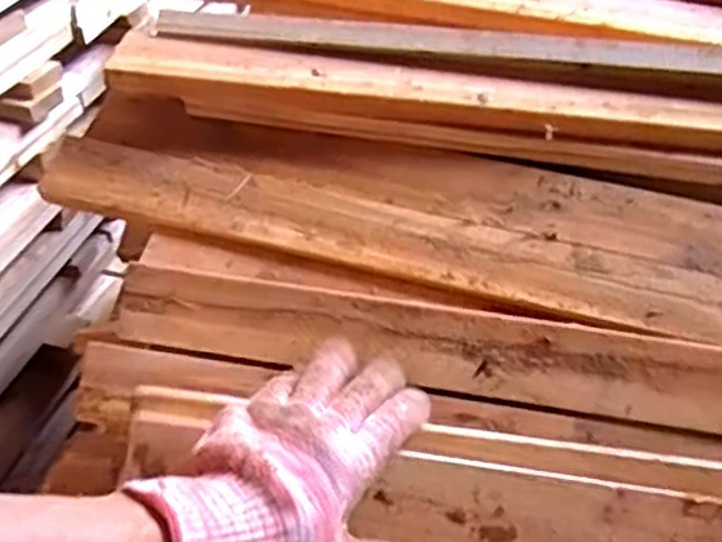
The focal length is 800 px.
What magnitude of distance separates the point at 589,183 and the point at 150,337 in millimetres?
321

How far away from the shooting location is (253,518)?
382 mm

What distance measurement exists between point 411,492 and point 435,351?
0.09 meters

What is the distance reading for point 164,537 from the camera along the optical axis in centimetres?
35.0

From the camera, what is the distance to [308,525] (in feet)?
1.28

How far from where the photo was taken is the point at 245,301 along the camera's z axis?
0.53 meters

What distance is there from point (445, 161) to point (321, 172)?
9.1 cm

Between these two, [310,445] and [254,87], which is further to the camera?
[254,87]

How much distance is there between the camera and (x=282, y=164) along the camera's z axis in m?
0.59

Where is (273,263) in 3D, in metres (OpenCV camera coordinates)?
(-0.061, -0.005, 0.562)

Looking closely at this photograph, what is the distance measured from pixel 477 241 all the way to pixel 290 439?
0.680 ft

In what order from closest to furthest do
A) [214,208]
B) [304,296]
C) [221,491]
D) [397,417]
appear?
[221,491]
[397,417]
[304,296]
[214,208]

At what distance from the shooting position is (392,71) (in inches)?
22.80

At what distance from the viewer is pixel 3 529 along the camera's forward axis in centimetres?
31.7

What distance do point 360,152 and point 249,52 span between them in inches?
4.30

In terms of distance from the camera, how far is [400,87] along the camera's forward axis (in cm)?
57.3

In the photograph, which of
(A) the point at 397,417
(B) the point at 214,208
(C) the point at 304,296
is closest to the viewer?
(A) the point at 397,417

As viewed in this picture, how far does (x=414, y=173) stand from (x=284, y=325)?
151 mm

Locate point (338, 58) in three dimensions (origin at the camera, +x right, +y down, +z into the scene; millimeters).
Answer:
(-16, -154, 583)

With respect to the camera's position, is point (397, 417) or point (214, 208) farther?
point (214, 208)

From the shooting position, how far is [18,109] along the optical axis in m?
0.78

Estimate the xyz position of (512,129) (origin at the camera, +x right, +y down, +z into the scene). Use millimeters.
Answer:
(107, -100, 561)

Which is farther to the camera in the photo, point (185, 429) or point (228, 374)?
point (228, 374)
